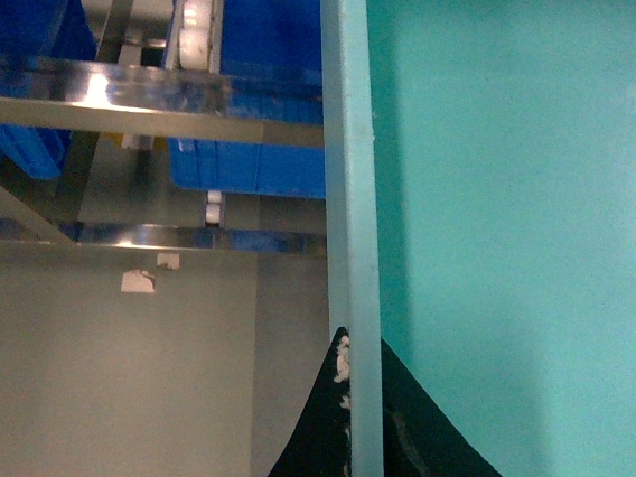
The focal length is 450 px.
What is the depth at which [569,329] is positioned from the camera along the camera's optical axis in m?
0.160

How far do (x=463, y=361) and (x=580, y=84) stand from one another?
11.4 cm

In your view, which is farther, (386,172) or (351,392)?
(386,172)

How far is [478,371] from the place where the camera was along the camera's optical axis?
15.3 centimetres

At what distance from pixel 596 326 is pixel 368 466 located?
13.2cm

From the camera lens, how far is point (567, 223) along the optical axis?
0.540 feet

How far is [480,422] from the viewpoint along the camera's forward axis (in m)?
0.152

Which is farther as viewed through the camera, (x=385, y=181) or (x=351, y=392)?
(x=385, y=181)

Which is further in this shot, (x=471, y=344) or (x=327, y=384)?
(x=471, y=344)

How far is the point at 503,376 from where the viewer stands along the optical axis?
15.4 cm

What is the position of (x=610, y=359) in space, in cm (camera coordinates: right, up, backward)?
(10.4, -4.3, -16.1)

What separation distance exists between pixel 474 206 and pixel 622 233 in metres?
0.059

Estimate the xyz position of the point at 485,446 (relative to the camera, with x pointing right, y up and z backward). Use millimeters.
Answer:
(56, -70, -151)

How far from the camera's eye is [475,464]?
6.3 cm

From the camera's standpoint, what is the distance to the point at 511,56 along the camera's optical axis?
0.555 ft

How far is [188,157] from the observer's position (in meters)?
0.616

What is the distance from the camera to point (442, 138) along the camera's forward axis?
0.530ft

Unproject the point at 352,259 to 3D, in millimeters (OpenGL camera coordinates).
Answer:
(5, -3, -73)

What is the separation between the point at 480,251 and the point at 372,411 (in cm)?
10.4

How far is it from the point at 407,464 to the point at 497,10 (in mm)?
168
